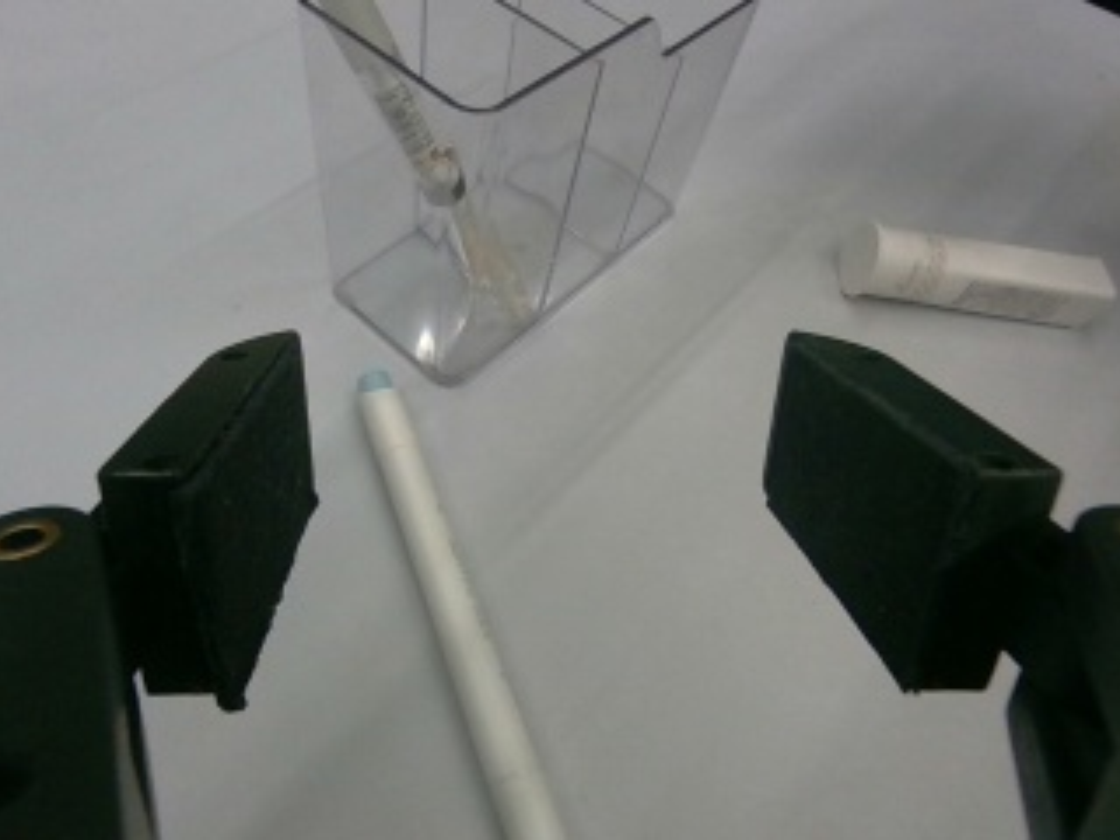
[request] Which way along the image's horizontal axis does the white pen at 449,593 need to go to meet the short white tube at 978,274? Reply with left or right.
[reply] right
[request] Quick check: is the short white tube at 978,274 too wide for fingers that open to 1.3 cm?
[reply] yes
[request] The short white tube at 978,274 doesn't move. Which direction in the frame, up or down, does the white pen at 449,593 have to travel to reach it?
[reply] up
